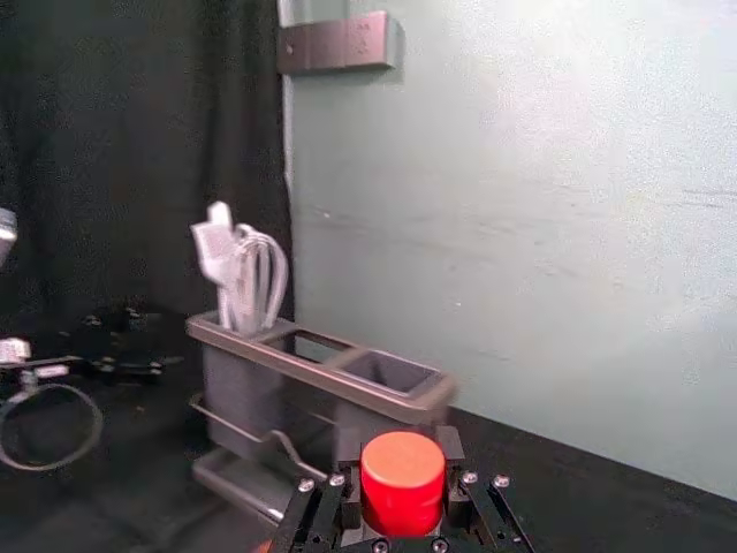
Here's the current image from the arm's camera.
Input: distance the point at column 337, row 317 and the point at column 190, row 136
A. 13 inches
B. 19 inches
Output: B. 19 inches
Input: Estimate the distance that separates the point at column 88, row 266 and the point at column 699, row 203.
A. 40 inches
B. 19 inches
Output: A. 40 inches
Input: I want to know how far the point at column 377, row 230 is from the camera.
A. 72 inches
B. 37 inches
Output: B. 37 inches
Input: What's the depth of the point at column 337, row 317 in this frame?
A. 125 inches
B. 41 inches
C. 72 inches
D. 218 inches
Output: B. 41 inches
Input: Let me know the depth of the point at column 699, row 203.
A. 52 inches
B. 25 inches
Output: B. 25 inches
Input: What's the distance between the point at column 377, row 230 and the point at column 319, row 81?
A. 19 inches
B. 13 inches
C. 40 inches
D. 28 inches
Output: B. 13 inches
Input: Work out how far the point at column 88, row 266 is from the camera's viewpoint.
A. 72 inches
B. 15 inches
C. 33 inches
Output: C. 33 inches
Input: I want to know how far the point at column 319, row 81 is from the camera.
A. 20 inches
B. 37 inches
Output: B. 37 inches
